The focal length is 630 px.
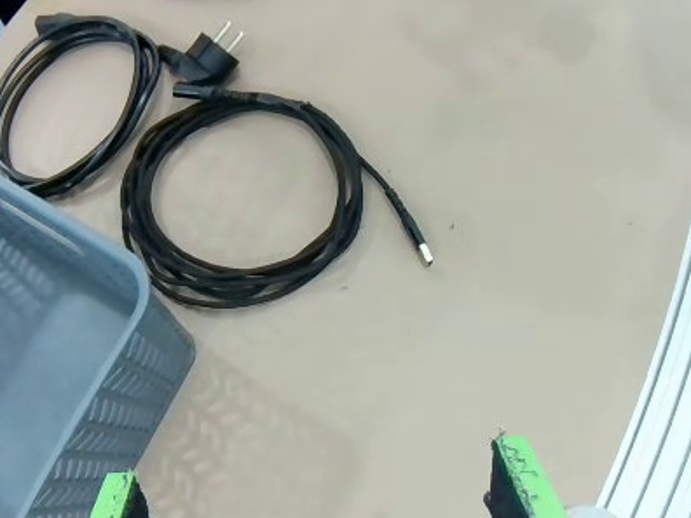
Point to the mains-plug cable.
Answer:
(205, 58)

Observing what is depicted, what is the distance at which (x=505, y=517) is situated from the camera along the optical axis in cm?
11.6

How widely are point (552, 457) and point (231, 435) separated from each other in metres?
0.203

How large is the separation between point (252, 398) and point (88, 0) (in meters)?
0.379

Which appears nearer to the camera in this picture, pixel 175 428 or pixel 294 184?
pixel 175 428

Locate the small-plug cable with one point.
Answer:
[346,189]

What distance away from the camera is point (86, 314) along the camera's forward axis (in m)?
0.405

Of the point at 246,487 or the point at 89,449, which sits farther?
the point at 246,487

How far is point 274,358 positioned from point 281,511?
0.319 ft

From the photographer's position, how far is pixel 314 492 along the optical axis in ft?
1.211

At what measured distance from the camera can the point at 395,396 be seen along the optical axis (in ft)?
1.269

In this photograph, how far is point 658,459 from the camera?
1.664 feet

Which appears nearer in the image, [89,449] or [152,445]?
[89,449]

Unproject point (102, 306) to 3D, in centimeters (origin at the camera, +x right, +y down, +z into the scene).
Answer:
(-16.5, 3.2, 40.6)

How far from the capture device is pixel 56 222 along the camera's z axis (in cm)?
29.8

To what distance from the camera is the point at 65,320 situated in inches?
15.91

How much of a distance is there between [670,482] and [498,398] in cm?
25.9

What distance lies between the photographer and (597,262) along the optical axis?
41.0cm

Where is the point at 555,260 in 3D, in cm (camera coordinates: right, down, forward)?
(14.2, 0.1, 41.1)
